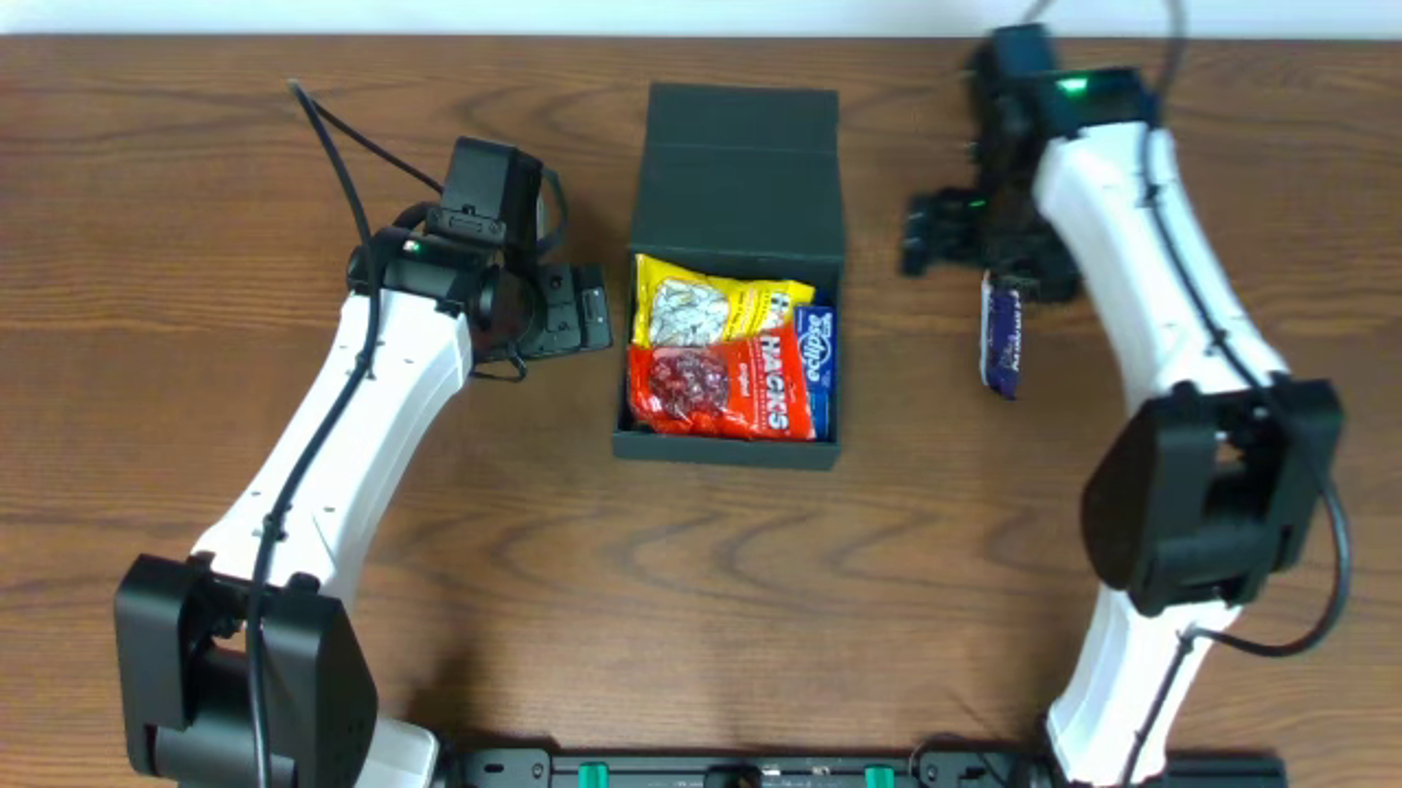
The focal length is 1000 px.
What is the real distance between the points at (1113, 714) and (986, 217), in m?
0.340
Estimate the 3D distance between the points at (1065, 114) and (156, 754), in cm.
56.9
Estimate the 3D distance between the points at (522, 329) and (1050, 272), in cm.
39.2
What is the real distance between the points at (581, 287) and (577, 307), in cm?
3.2
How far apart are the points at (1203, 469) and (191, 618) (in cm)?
47.8
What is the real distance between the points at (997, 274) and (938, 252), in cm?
4.8
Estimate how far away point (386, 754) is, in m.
0.605
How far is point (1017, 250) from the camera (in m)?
0.723
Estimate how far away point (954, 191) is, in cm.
77.0
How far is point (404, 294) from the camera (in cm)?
54.0
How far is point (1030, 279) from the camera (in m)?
0.750
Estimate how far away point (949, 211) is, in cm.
76.5
